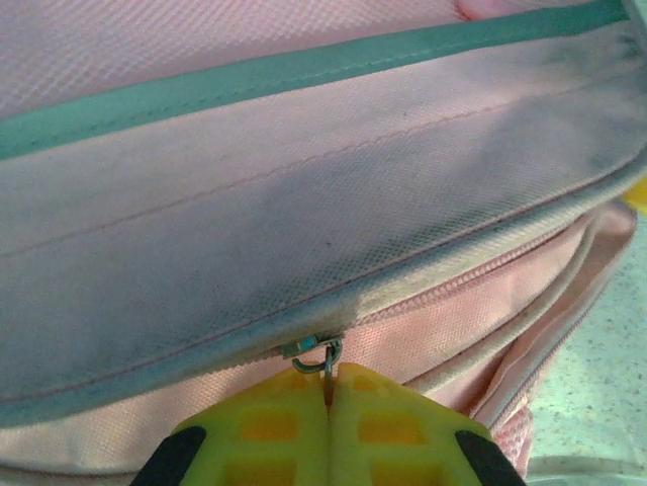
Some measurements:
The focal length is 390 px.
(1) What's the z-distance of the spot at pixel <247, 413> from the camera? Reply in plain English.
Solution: 6.8 centimetres or so.
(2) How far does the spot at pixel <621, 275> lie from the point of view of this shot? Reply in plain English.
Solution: The spot at pixel <621, 275> sits about 25.9 centimetres away.
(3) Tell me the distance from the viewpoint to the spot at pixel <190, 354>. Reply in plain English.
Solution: Looks like 7.0 centimetres.
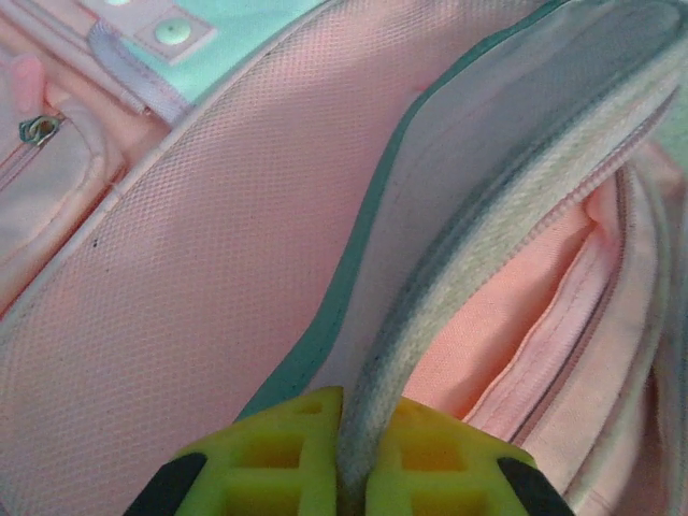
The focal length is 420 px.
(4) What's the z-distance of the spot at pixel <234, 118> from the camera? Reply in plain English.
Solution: 15.8 centimetres or so.
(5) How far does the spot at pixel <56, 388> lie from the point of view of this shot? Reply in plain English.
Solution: The spot at pixel <56, 388> sits about 12.5 centimetres away.
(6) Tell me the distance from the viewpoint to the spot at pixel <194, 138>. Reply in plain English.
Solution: Looks like 15.3 centimetres.
